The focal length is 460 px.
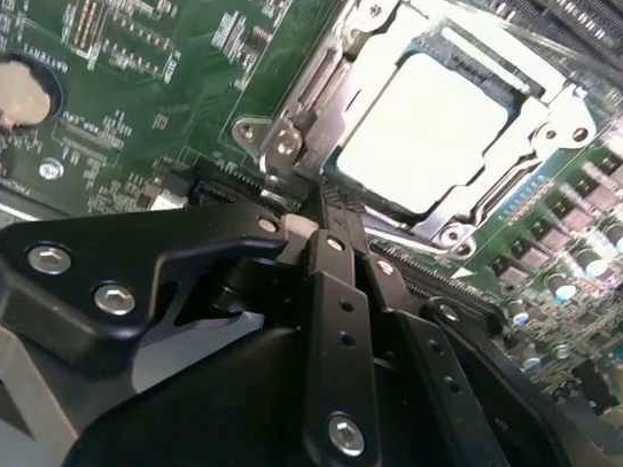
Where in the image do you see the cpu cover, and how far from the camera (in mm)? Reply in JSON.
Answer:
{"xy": [387, 28], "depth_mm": 125}

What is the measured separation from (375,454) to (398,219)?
0.111 m

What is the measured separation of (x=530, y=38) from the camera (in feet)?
0.433

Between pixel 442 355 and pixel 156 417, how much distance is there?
0.188 ft

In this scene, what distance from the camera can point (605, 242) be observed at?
0.176m

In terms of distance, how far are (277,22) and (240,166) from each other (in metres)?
0.048

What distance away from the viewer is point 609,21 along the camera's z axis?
0.130 meters

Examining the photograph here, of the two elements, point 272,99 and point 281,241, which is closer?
point 281,241

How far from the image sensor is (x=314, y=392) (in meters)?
0.067

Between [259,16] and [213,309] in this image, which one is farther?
[259,16]

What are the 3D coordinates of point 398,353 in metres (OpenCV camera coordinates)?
(0.018, 0.025, 0.094)

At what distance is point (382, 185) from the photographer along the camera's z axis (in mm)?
151

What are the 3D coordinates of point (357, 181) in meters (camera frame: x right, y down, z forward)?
(0.015, -0.017, 0.153)

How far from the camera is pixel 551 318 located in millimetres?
203

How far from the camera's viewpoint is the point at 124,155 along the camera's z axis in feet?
0.498

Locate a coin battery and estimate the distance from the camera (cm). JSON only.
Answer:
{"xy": [17, 92], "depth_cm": 13.3}

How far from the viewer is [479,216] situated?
164 millimetres

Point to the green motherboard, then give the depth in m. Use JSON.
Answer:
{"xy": [163, 68], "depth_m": 0.136}

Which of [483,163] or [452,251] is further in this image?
[452,251]
